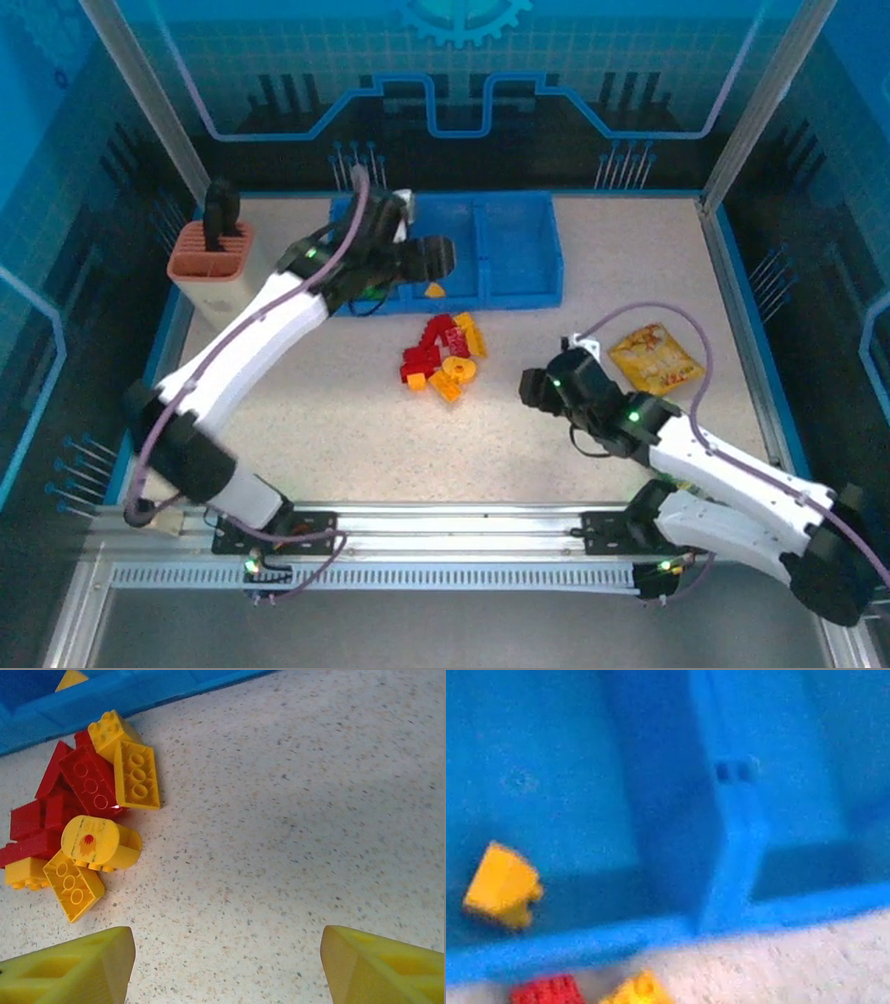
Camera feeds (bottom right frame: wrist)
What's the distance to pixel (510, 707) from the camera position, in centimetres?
39.4 cm
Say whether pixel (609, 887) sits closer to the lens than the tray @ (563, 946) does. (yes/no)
no
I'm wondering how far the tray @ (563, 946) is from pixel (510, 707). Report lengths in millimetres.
161 mm
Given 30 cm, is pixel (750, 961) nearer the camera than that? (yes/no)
no
